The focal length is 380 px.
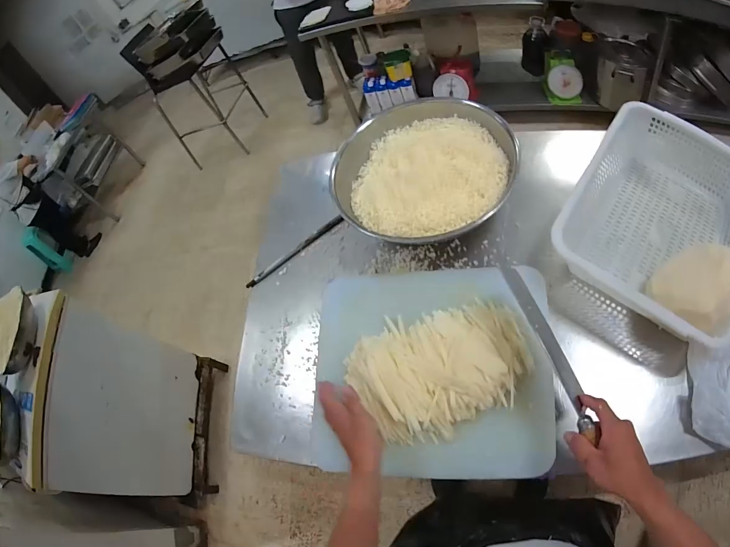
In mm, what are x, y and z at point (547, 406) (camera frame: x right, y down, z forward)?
(265, 196, 487)

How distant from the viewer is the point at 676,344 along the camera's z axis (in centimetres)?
46.8

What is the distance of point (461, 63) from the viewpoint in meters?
1.647

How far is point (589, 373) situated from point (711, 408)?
0.221 m

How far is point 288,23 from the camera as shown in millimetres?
1697

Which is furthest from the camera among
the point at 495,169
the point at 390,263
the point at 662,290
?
the point at 390,263

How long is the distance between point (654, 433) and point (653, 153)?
0.585 meters

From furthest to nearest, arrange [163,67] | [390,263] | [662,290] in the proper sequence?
1. [163,67]
2. [390,263]
3. [662,290]

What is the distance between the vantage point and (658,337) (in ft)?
1.597

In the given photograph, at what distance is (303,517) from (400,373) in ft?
4.020

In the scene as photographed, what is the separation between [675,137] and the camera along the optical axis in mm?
552

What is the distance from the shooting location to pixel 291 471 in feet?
4.786

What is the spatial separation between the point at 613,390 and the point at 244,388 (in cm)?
68.6

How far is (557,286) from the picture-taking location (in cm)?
59.5

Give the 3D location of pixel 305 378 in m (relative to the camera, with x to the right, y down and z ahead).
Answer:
(-0.113, 0.193, 0.684)

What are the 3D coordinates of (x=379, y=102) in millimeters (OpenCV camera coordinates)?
(52, -881, 1814)

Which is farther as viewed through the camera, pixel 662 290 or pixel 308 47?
pixel 308 47

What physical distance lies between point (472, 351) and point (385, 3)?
55.12 inches

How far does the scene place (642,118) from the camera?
1.853ft

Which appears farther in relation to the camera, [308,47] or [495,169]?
[308,47]

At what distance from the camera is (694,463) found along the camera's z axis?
2.951 ft

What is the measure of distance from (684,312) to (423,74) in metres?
1.740
